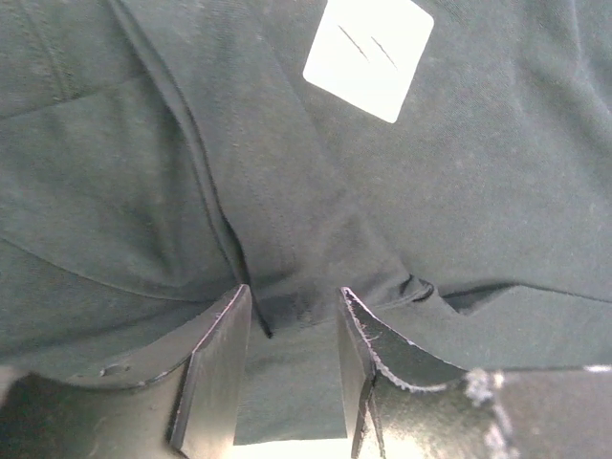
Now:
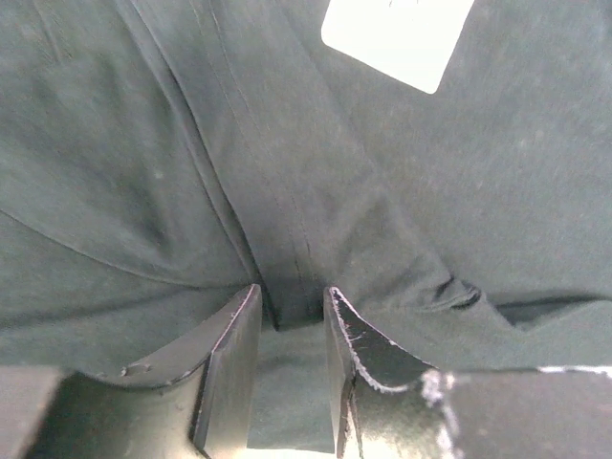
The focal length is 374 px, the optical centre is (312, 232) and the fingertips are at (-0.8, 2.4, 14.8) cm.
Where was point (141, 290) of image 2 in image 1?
[142, 308]
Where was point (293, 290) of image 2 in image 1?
[281, 298]
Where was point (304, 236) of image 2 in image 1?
[292, 250]
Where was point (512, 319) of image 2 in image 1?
[456, 307]
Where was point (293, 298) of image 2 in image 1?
[282, 305]
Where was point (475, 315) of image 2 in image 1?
[430, 306]
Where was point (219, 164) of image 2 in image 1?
[221, 189]
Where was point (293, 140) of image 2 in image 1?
[282, 166]
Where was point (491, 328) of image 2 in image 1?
[442, 315]
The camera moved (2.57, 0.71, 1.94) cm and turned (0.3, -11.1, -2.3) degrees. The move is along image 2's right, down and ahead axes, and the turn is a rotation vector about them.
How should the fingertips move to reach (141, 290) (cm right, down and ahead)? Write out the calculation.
Match in image 1: (142, 308)
Lens distortion: small
Without the rotation = (142, 308) rotated by (-0.3, 11.1, 2.3) degrees = (220, 300)
Parallax in x = 220 - 141 = 79 px
Pixels from centre = 220 - 312 = -92 px
Depth = (focal length · move right - pixels from centre · move ahead) / parallax = (374 · 2.57 - (-92) · 1.94) / 79 = (961.18 - (-178.48)) / 79 = 1139.66 / 79 = 14.4 cm
Right of the camera = (x - centre x) · depth / focal length = (141 - 312) · 14.4 / 374 = -6.6 cm
Down from the camera = (y - centre y) · depth / focal length = (290 - 232) · 14.4 / 374 = 2.2 cm
From the fingertips = (right, down, depth) - fingertips = (-6.6, 2.2, 14.4) - (-0.8, 2.4, 14.8) = (-5.8, -0.2, -0.4) cm
Between the fingers? no
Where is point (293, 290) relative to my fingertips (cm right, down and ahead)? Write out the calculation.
Match in image 1: (281, 298)
Lens distortion: small
Without the rotation = (281, 298) rotated by (-0.3, 11.1, 2.3) degrees = (351, 300)
Parallax in x = 351 - 293 = 58 px
Pixels from centre = 351 - 312 = 39 px
Depth = (focal length · move right - pixels from centre · move ahead) / parallax = (374 · 2.57 - 39 · 1.94) / 58 = (961.18 - 75.66) / 58 = 885.52 / 58 = 15.3 cm
Right of the camera = (x - centre x) · depth / focal length = (293 - 312) · 15.3 / 374 = -0.8 cm
Down from the camera = (y - centre y) · depth / focal length = (290 - 232) · 15.3 / 374 = 2.4 cm
From the fingertips = (right, down, depth) - fingertips = (-0.8, 2.4, 15.3) - (-0.8, 2.4, 14.8) = (0.0, 0.0, 0.5) cm
Between the fingers? yes
